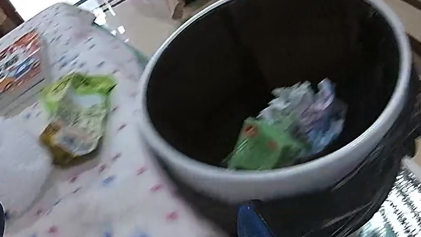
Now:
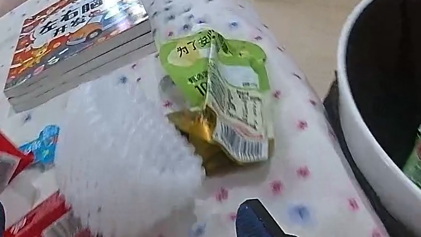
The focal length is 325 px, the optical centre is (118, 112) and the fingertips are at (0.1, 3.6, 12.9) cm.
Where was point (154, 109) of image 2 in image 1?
[25, 131]
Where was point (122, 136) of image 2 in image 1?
[2, 150]
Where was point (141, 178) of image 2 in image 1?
[14, 175]
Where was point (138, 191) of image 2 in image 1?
[16, 183]
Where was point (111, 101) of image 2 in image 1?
[0, 130]
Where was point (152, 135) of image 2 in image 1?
[20, 147]
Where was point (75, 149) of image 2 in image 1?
out of view
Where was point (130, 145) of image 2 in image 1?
[7, 155]
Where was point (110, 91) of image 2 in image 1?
[0, 124]
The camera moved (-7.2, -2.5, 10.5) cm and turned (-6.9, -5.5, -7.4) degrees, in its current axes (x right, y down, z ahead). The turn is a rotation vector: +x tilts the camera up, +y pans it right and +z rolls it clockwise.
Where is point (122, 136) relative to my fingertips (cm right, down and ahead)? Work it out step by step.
Match in image 1: (2, 150)
Lens distortion: too large to triangulate
Depth by eye ≈ 14.7 cm
Right of the camera = (x - centre x) · depth / focal length = (122 - 118) · 14.7 / 325 = 0.2 cm
Down from the camera = (y - centre y) · depth / focal length = (136 - 112) · 14.7 / 325 = 1.1 cm
Offset = (right, down, depth) - fingertips = (0.2, 1.1, 14.7) - (0.1, 3.6, 12.9) = (0.1, -2.5, 1.8) cm
Between the fingers? no
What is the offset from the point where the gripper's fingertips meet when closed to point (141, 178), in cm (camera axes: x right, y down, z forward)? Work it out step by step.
Match in image 1: (14, 175)
Lens distortion: too large to triangulate
Depth by eye ≈ 14.0 cm
Right of the camera = (x - centre x) · depth / focal length = (141 - 118) · 14.0 / 325 = 1.0 cm
Down from the camera = (y - centre y) · depth / focal length = (178 - 112) · 14.0 / 325 = 2.8 cm
Offset = (right, down, depth) - fingertips = (1.0, 2.8, 14.0) - (0.1, 3.6, 12.9) = (0.9, -0.8, 1.1) cm
Between the fingers? maybe
